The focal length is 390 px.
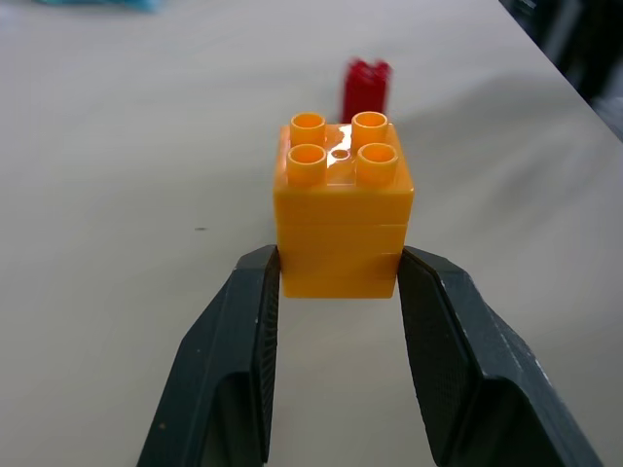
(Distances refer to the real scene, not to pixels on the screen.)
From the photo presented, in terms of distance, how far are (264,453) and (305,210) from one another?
0.052 meters

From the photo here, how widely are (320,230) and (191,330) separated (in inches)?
1.61

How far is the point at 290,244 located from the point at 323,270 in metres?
0.012

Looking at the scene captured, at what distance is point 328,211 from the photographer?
0.303 feet

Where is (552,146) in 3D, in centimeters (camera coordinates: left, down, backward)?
(-17.4, -6.4, -27.4)

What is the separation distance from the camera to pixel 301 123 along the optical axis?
10.5cm

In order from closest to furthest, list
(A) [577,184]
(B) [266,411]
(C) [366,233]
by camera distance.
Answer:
(B) [266,411]
(C) [366,233]
(A) [577,184]

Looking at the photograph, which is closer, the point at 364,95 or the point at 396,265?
the point at 396,265

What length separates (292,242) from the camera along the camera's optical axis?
99mm

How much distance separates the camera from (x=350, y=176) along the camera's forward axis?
9.3cm

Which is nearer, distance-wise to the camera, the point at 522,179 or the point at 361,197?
the point at 361,197

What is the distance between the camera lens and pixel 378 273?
10.3 cm

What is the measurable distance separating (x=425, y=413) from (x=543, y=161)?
244mm

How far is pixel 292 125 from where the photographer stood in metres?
0.100

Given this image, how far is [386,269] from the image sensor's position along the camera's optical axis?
102 millimetres

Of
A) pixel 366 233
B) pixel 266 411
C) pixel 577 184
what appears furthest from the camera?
pixel 577 184

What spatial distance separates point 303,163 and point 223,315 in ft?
0.129

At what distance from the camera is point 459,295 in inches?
2.79

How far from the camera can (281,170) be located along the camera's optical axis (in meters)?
0.096

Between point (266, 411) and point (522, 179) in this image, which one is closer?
point (266, 411)

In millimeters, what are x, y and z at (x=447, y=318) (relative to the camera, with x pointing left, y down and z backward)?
(-24, 15, -68)

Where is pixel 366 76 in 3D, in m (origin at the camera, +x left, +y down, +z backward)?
(-0.036, -0.105, -0.252)
